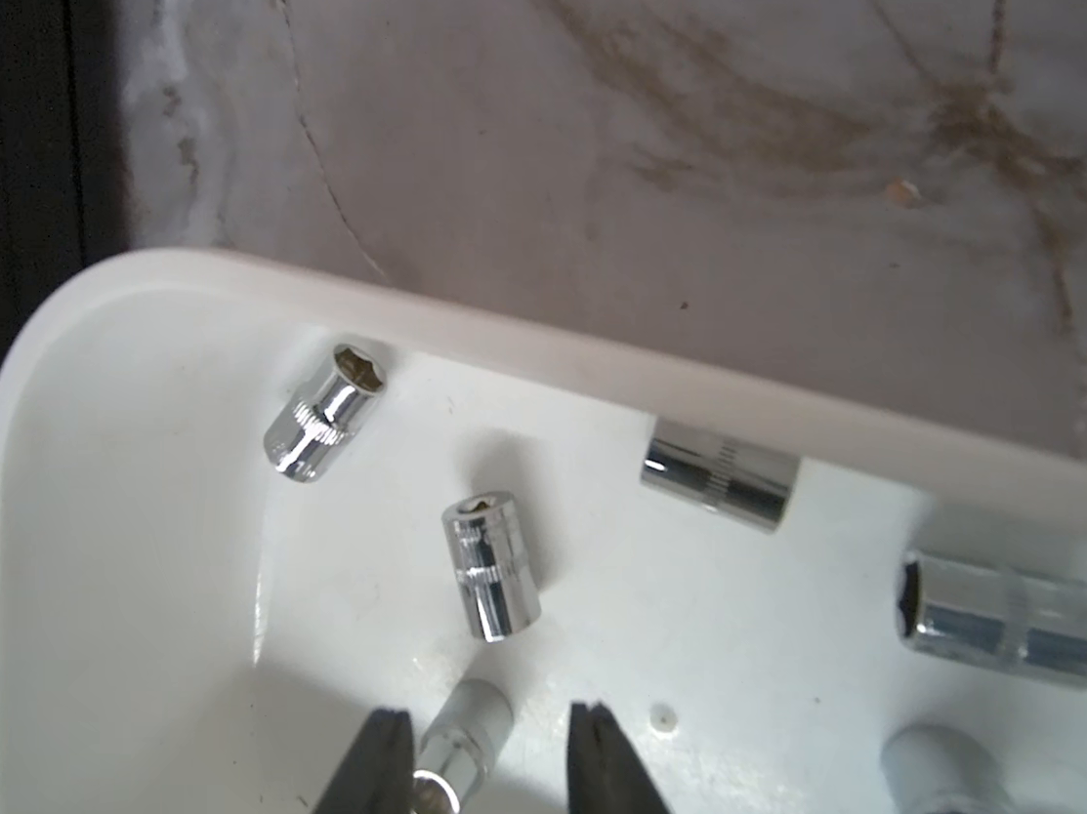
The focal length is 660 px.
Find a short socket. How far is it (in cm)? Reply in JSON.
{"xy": [326, 409], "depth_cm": 14.7}
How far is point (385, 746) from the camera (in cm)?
8.3
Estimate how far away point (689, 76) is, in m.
0.127
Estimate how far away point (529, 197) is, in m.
0.141
